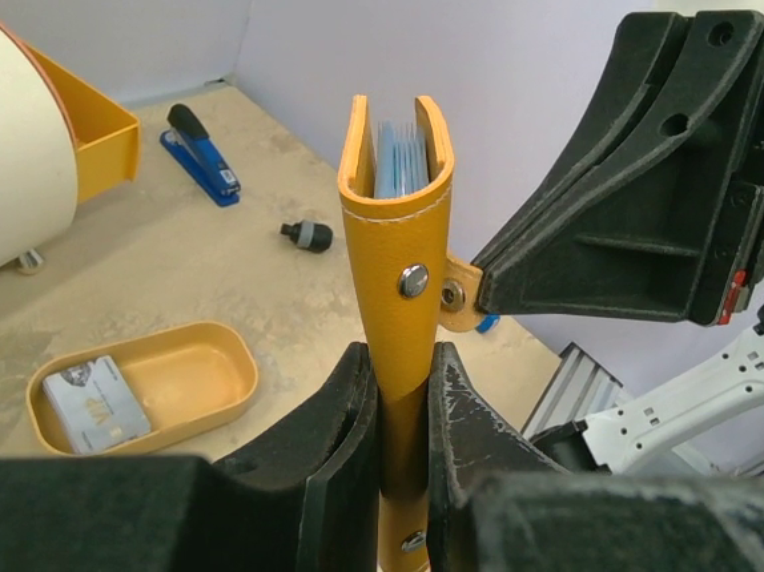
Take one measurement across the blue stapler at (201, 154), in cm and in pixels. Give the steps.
Physical size ≈ 14.6 cm
Edges: (168, 117), (239, 198)
Apparent size = √((239 − 168)² + (198 − 117)²) = 108 px
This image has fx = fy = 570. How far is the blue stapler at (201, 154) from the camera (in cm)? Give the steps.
Depth = focal length × physical size ÷ apparent size = 570 × 14.6 ÷ 108 = 77.1 cm
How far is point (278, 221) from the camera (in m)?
0.791
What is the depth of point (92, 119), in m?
0.567
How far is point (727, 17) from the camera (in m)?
0.175
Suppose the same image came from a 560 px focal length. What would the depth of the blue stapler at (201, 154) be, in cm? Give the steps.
Depth = focal length × physical size ÷ apparent size = 560 × 14.6 ÷ 108 = 75.7 cm
